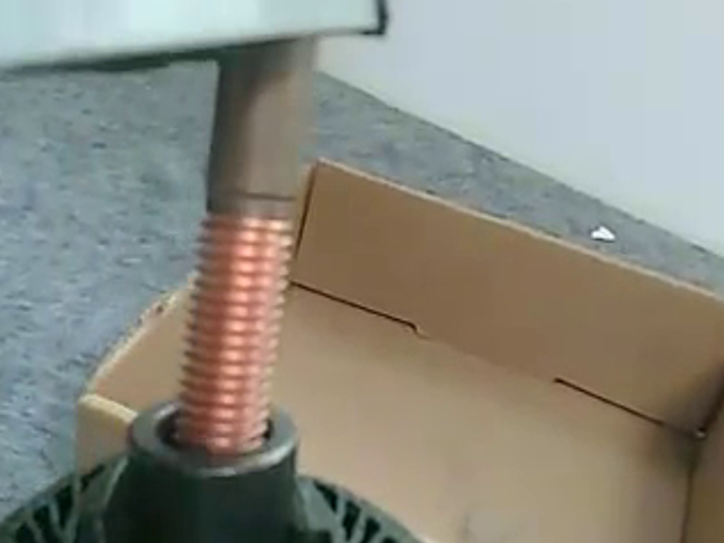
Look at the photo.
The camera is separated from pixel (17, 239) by 372 mm.
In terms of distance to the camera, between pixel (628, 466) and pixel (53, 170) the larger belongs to pixel (53, 170).
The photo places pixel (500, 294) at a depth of 353 mm.
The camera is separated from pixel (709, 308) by 331 mm.
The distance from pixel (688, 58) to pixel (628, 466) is 197 mm.
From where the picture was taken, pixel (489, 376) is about 360 mm away.
